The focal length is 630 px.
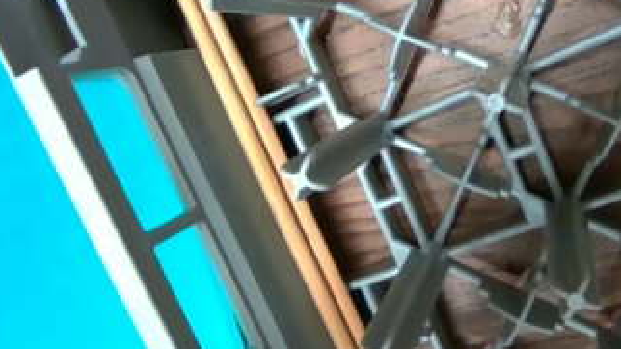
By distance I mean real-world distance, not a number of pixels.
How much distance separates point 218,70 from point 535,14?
0.110 metres

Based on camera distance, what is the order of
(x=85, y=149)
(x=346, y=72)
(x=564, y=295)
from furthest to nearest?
1. (x=346, y=72)
2. (x=85, y=149)
3. (x=564, y=295)

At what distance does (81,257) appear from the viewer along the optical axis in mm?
310

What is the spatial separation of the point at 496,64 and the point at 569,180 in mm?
48

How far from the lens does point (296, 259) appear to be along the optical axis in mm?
234

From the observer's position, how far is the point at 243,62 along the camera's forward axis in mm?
229

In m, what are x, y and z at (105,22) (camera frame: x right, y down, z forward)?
(-0.061, -0.046, 0.198)

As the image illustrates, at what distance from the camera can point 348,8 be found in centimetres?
21.7

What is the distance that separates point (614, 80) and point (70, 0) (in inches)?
6.79

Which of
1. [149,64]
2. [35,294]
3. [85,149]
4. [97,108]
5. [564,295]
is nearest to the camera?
[564,295]

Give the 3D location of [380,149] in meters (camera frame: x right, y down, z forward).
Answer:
(0.025, -0.008, 0.212)

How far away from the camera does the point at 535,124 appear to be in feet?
0.681

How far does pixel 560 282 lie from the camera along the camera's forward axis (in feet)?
0.474

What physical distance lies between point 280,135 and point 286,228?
0.036 metres

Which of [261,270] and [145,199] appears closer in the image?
[261,270]

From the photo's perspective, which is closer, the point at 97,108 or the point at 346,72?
the point at 346,72

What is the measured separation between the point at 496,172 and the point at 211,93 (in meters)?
0.106

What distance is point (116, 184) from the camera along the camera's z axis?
0.578ft

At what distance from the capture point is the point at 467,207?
0.230 m

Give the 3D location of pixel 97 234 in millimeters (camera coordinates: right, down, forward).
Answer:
(-56, 16, 174)

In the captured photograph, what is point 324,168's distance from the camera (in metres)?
0.163

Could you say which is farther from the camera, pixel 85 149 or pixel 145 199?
pixel 145 199

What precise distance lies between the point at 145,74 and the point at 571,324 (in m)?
0.174
